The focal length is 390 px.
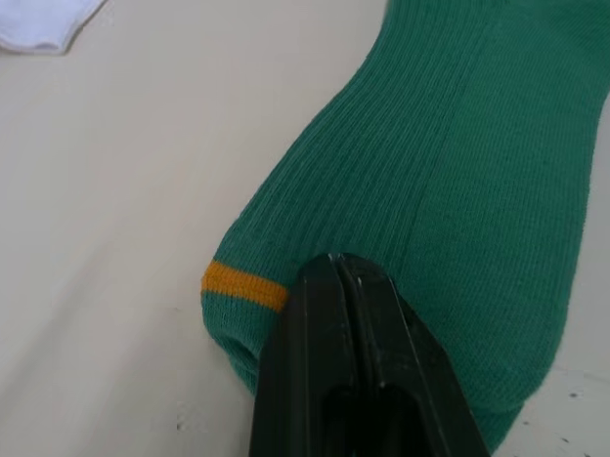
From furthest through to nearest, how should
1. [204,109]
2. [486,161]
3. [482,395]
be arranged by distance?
[204,109], [486,161], [482,395]

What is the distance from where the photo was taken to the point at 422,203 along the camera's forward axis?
104mm

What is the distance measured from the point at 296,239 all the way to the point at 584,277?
7.7 cm

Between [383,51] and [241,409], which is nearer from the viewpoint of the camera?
[241,409]

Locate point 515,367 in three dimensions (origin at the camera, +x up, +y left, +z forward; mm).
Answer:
(-30, -45, 82)

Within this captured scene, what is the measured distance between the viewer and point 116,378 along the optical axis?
0.103 metres

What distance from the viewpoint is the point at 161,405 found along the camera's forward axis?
3.84 inches

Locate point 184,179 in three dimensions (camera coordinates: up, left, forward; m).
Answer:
(0.017, 0.042, 0.136)

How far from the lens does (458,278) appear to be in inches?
3.68

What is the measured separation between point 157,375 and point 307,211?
0.192 feet

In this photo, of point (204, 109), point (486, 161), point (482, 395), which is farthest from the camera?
point (204, 109)

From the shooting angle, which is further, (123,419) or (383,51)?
(383,51)

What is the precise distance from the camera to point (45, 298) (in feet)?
0.390

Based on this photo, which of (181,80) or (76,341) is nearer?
(76,341)

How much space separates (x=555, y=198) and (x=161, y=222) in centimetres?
11.7

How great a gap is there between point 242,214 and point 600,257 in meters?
0.098

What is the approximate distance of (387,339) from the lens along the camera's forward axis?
0.204 ft

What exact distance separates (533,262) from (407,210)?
33 mm

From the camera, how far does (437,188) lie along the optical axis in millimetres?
106

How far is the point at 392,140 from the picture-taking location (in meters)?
0.113

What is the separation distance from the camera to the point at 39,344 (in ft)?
0.366

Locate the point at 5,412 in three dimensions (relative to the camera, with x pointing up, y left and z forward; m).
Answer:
(-0.050, 0.081, 0.103)

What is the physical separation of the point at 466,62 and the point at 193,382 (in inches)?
5.08
